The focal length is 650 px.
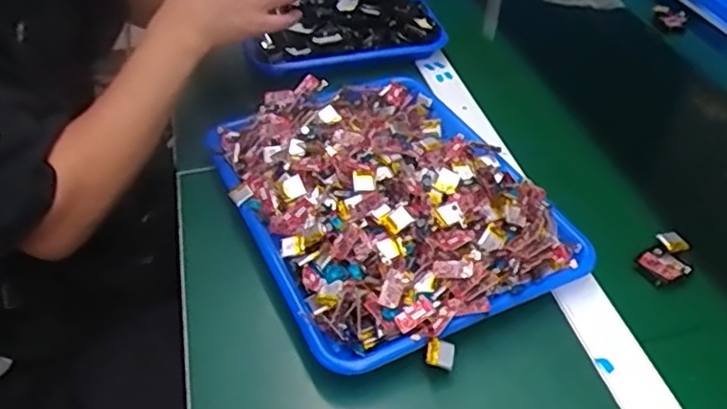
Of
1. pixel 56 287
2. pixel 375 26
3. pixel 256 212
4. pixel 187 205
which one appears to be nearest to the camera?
pixel 256 212

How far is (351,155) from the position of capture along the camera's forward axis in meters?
0.592

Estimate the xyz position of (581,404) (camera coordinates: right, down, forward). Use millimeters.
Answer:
(154, 141, 456)

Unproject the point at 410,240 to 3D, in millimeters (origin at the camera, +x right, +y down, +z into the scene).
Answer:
(38, 28, 515)

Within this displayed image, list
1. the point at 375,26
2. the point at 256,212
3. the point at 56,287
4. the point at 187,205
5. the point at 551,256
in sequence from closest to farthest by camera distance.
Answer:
1. the point at 551,256
2. the point at 256,212
3. the point at 187,205
4. the point at 56,287
5. the point at 375,26

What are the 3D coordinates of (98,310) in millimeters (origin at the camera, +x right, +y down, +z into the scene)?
(-293, 117, 717)

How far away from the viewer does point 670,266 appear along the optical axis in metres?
0.535

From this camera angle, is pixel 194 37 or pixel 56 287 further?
pixel 56 287

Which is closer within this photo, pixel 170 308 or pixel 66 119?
pixel 66 119

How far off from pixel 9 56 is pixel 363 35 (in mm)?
378

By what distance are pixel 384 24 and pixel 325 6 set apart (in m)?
0.087

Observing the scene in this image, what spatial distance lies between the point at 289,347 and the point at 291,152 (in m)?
0.191

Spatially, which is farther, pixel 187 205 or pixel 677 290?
pixel 187 205

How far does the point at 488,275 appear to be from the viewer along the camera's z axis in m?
0.483

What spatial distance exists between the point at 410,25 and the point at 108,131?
0.372 meters

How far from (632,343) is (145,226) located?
0.534 m

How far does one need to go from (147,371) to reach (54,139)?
31.2 centimetres

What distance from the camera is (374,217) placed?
0.527 meters

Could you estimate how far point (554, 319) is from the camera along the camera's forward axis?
497 millimetres

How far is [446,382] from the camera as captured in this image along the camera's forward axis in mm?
470

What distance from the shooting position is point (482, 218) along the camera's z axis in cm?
53.1

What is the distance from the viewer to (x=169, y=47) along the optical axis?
58.9cm

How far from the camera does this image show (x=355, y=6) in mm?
817
